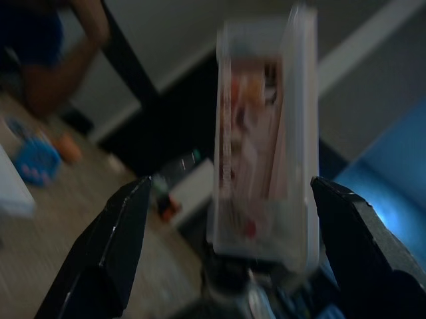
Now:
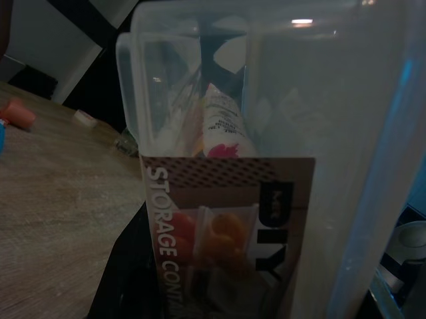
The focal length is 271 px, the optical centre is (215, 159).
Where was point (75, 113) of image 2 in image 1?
[109, 156]
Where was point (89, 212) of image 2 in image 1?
hidden
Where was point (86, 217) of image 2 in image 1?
hidden
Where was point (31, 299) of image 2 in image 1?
out of view
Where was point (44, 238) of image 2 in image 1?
hidden
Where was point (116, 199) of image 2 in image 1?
hidden
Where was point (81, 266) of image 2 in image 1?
hidden
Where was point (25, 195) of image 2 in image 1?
[61, 224]
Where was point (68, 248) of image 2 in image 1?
hidden
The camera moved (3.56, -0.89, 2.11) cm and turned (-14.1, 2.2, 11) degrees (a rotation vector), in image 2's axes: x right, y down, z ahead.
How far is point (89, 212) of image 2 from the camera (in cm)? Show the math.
Same point in image 1: hidden, so can't triangulate
Depth by eye ≈ 41.0 cm
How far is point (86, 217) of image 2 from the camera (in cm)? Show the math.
Same point in image 1: hidden, so can't triangulate
Depth by eye ≈ 39.2 cm
